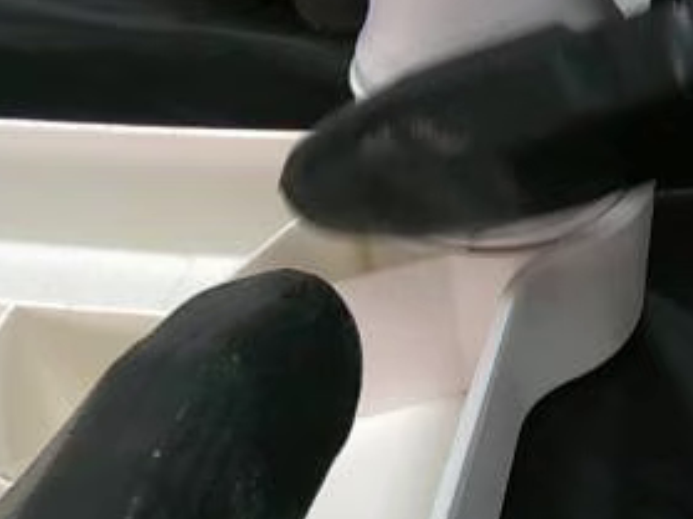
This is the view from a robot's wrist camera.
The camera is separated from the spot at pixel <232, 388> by 0.074 m.
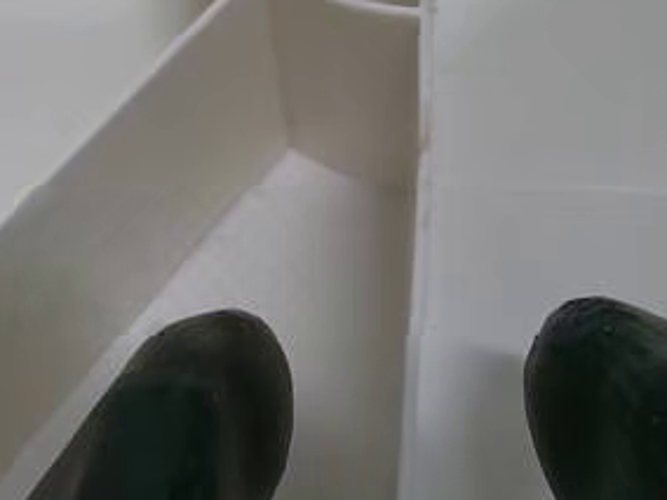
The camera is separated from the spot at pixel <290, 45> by 0.135 m.
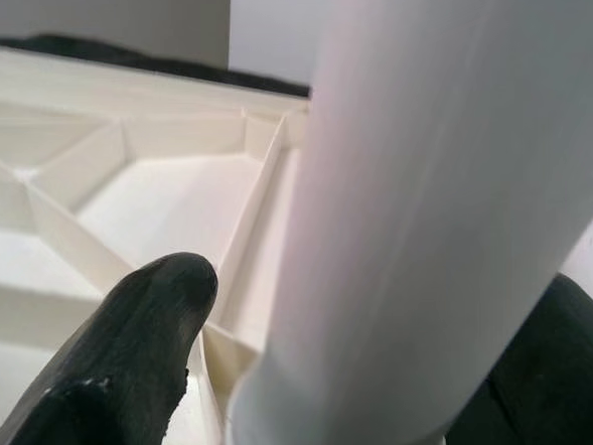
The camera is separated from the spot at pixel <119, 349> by 0.060 m.
